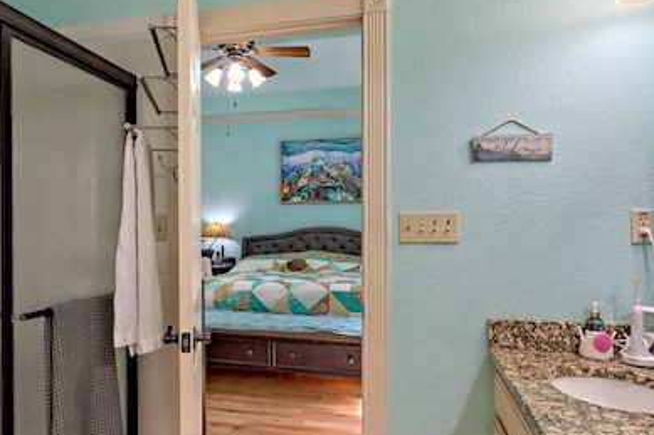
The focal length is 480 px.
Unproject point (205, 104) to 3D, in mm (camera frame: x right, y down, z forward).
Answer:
(-1517, -1382, 5859)

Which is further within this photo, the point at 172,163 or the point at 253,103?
the point at 253,103

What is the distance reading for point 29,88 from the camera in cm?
146

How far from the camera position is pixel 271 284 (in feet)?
12.6

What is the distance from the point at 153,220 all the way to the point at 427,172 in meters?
1.11

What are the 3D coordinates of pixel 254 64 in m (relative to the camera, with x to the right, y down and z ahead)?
(-0.55, -1.12, 3.55)

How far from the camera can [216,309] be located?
149 inches

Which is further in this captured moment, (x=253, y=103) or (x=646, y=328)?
(x=253, y=103)

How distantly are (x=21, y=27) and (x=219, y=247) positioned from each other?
4565mm

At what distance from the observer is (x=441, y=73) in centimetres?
188

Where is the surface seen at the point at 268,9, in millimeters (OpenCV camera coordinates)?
(-246, -830, 1949)

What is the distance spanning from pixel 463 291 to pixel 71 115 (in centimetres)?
157

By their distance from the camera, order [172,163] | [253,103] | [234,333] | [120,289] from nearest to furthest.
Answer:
[120,289] → [172,163] → [234,333] → [253,103]

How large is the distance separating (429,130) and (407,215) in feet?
1.08

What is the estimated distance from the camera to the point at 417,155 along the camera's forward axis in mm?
1878

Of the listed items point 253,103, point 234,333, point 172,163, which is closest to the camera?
point 172,163

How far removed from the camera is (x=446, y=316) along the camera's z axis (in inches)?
72.8

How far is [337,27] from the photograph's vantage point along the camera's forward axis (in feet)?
6.47

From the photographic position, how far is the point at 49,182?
153cm

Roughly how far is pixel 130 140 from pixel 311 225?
13.5 ft

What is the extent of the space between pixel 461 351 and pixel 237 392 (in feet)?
7.01

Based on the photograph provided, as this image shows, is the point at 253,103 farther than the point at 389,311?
Yes

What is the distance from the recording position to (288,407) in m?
3.21
